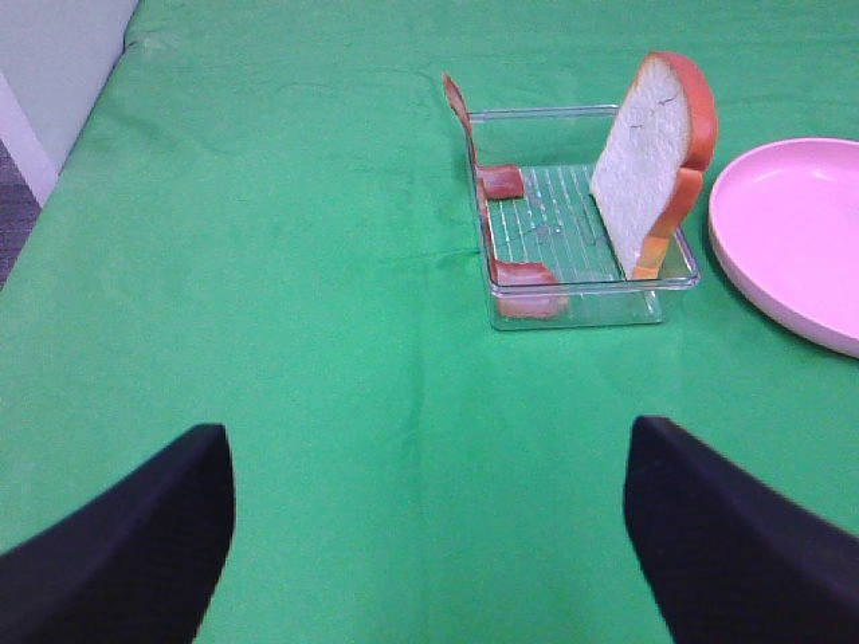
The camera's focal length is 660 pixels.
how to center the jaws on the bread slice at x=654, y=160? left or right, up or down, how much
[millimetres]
Right: 150 millimetres, up: 0 millimetres

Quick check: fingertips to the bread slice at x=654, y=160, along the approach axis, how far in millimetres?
325 millimetres

